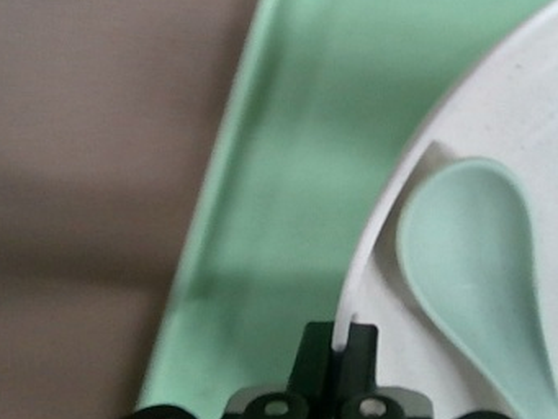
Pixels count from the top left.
the spot at pixel (x=113, y=213) observed depth ... 20.0 cm
the spot at pixel (x=36, y=144) camera depth ... 19.0 cm
Distance (the spot at pixel (x=36, y=144), the spot at pixel (x=198, y=46)) ... 5.3 cm
distance between the spot at pixel (x=179, y=143) and the spot at pixel (x=5, y=295) ... 6.8 cm
camera-to-spot at pixel (x=241, y=189) distance ... 19.9 cm
the spot at pixel (x=103, y=200) depth (from camera) ... 19.9 cm
the spot at pixel (x=198, y=46) depth ... 18.7 cm
the spot at pixel (x=179, y=143) depth (from camera) ... 19.6 cm
